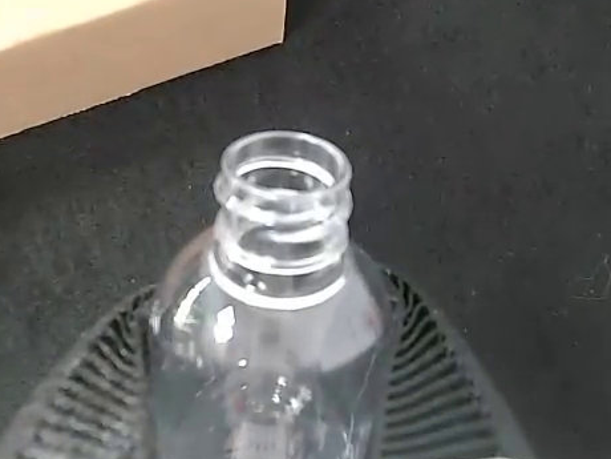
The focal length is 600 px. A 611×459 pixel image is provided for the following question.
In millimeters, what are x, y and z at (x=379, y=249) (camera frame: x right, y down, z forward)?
(23, 6, 190)

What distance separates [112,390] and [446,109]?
138 mm

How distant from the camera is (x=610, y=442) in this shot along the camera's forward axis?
0.186 m

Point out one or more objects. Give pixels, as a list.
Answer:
- held bottle (278, 262)

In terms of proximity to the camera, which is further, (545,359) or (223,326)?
(545,359)

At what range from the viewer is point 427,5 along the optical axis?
195mm

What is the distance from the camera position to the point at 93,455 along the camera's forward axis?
0.292 feet

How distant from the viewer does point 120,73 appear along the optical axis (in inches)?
6.68

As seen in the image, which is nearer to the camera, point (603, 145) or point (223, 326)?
point (223, 326)

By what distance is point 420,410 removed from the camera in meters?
0.096

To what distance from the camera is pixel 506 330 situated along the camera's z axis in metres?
0.188

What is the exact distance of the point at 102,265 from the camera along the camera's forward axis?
0.600 ft

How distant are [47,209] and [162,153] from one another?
0.127ft

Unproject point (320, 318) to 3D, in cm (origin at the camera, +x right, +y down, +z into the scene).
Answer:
(0.3, 1.5, 10.5)

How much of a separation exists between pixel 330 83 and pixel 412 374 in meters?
0.117

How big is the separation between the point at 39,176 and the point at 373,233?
0.105 meters

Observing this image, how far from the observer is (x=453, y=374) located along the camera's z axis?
0.102 m
